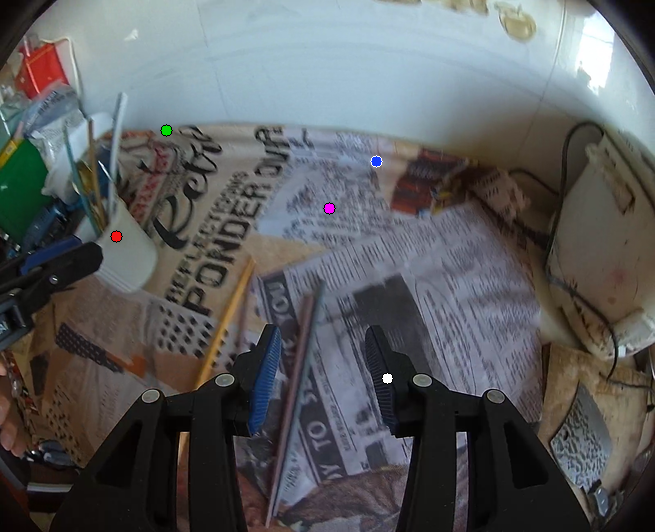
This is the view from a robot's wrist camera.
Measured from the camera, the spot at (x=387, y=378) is 8.1 cm away.
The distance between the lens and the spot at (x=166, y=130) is 35.6 cm.
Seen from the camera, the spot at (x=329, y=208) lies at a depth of 29.4 cm.
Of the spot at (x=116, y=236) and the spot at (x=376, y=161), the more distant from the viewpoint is the spot at (x=376, y=161).
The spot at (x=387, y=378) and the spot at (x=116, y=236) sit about 27.3 cm from each other.
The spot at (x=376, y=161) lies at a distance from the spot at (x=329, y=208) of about 10.8 cm.
